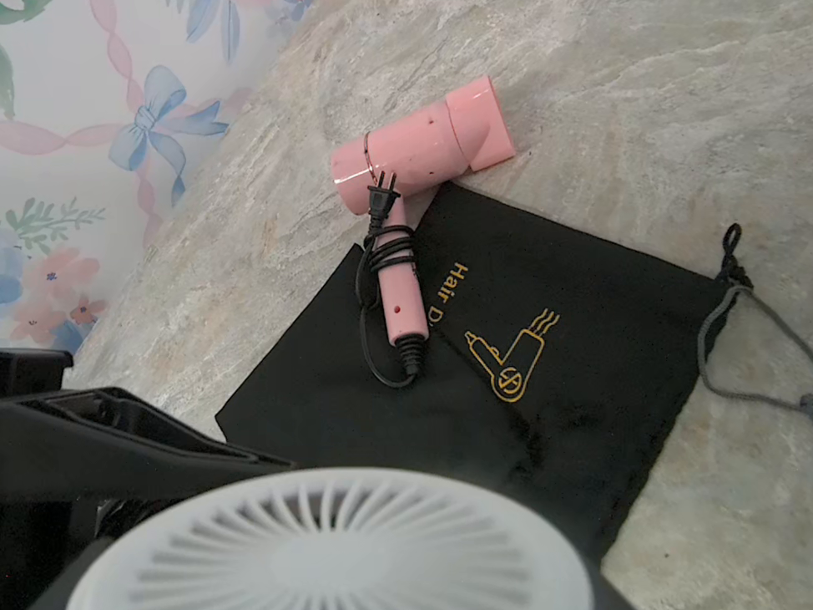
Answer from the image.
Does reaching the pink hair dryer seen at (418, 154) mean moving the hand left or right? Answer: Right, no doubt.
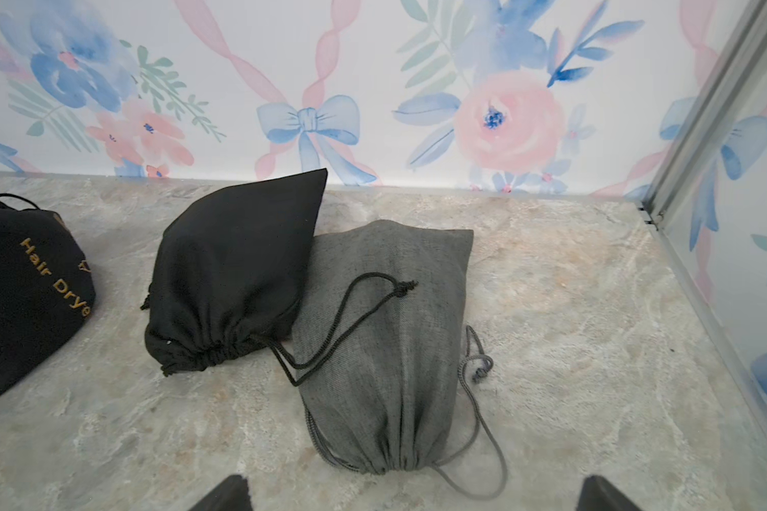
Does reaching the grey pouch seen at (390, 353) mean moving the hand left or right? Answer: Left, no doubt.
